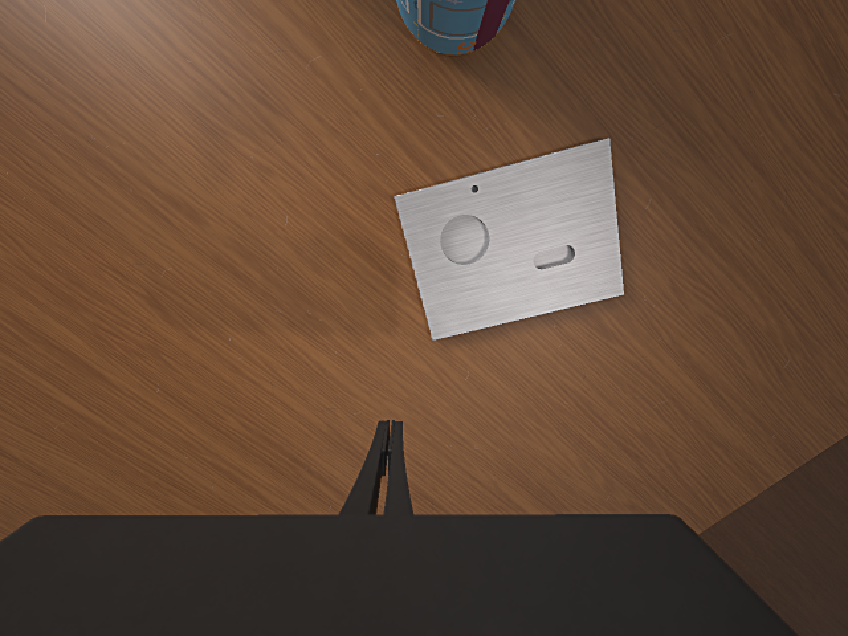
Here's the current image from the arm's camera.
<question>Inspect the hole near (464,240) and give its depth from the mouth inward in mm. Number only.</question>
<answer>7</answer>
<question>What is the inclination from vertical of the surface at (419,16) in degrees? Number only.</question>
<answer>0</answer>
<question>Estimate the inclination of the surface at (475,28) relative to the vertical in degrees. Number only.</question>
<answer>0</answer>
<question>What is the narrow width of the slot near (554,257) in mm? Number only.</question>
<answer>13</answer>
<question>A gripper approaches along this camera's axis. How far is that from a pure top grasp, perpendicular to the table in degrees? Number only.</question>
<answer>17</answer>
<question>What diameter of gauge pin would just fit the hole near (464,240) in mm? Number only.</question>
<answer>35</answer>
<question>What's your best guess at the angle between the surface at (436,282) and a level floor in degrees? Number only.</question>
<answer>0</answer>
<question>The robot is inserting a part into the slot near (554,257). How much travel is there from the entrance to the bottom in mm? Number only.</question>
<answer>7</answer>
